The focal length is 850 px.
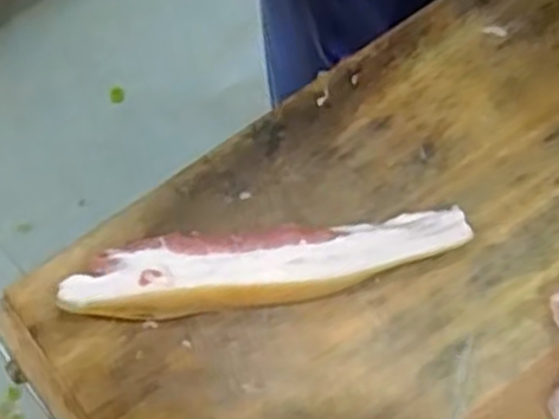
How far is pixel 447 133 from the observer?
0.589 m

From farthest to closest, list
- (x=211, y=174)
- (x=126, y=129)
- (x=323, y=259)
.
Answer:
(x=126, y=129) > (x=211, y=174) > (x=323, y=259)

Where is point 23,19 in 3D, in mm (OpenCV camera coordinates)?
(-490, -362, 1648)

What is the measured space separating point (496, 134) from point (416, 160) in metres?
0.058

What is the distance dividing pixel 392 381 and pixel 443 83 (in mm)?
220

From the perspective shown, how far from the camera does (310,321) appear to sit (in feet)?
1.731

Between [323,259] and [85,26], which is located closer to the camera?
[323,259]

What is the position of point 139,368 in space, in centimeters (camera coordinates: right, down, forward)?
(-8.6, 9.7, 51.5)

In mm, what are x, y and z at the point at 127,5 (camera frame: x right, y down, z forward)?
(-293, -392, 1666)

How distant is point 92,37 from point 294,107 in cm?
111.6

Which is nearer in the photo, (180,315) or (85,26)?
(180,315)

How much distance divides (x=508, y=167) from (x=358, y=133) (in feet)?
0.337

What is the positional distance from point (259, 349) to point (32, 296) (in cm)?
14.8

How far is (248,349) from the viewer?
52.0 cm

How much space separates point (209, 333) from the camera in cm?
52.3

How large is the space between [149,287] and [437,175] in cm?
20.5

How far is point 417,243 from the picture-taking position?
0.523 meters

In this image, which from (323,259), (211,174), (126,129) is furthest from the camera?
(126,129)

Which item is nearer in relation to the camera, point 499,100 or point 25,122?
point 499,100

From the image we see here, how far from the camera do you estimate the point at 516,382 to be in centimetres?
50.9

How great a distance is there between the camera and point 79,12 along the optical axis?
1.660m

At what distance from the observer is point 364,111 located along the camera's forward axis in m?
0.597

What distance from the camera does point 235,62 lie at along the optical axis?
60.65 inches
